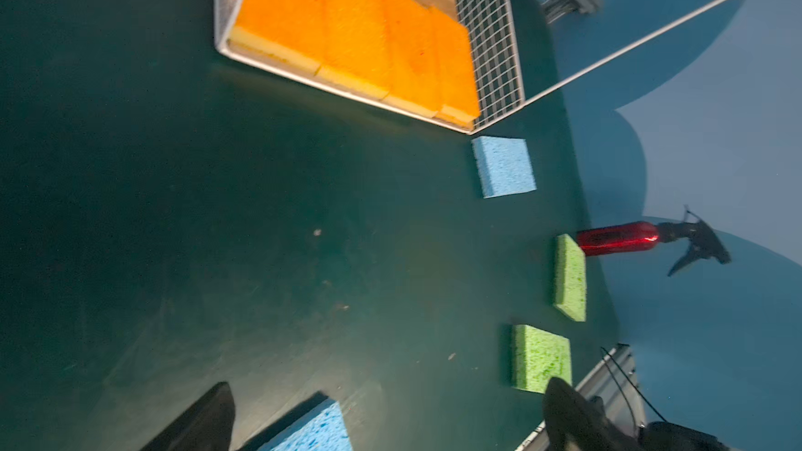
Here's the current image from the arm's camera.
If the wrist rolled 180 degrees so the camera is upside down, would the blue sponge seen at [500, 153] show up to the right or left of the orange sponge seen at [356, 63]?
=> left
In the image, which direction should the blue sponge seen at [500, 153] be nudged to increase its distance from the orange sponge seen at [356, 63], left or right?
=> right
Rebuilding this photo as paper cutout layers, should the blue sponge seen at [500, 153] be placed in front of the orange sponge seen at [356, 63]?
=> no
